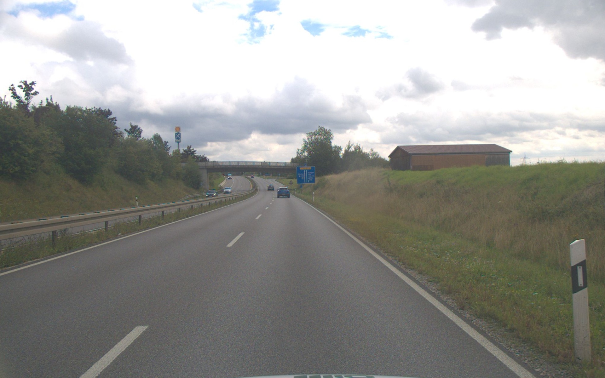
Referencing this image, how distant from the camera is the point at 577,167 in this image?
55.5 ft

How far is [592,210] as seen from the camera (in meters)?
12.7

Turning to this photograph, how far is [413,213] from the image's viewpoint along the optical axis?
2446 cm

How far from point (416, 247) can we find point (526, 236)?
2.93 metres

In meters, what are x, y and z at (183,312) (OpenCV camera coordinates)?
(-1.53, 1.49, 6.29)

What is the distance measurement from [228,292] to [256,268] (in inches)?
87.5

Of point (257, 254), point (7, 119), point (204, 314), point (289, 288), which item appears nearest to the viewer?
point (204, 314)

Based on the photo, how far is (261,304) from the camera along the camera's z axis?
6.72 metres

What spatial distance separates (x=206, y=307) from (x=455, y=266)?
5.75m

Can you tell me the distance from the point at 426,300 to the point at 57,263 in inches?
303

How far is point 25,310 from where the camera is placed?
645cm

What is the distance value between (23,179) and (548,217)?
1677 inches

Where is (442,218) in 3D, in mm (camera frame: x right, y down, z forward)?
(5344, 1221, 20056)

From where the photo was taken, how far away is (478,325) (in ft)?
18.9

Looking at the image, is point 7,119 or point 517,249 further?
point 7,119

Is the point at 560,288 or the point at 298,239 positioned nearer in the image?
the point at 560,288

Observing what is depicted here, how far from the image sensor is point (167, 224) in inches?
862

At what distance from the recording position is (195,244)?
45.5 feet

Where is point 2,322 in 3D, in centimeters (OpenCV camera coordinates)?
(-353, 151, 589)

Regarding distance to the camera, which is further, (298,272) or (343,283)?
(298,272)

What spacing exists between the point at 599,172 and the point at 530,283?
7908 mm

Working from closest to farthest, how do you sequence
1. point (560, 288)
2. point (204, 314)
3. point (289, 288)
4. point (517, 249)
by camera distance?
1. point (204, 314)
2. point (289, 288)
3. point (560, 288)
4. point (517, 249)

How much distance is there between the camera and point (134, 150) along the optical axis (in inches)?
2985
